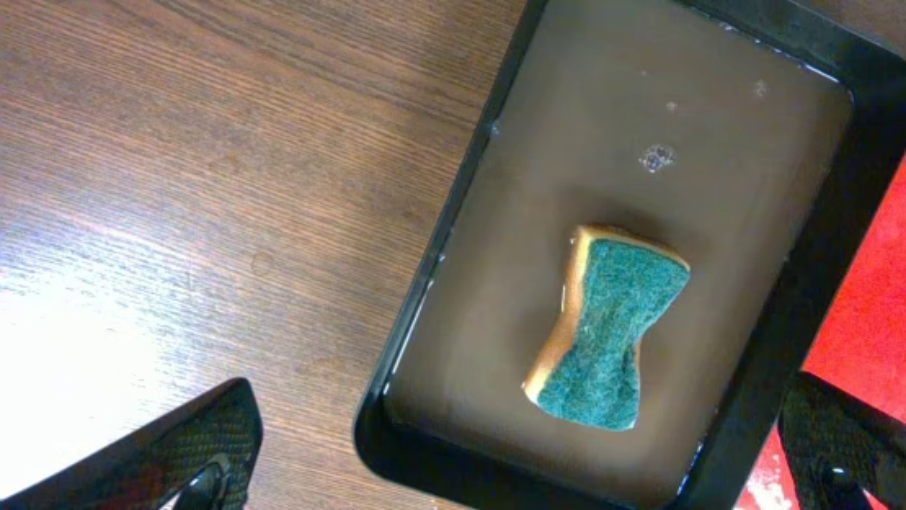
**Question:** Judging by the photo, is the sponge more to the left or more to the right than the black tray at (415, 460)?
**Answer:** Right

**Question:** In the camera frame, which vertical direction should the end effector take to move toward the black tray at (415, 460): up or down?
**Answer:** Down

**Question:** From the sponge, is the black tray at (415, 460) down or up in the frame?
**Answer:** Down

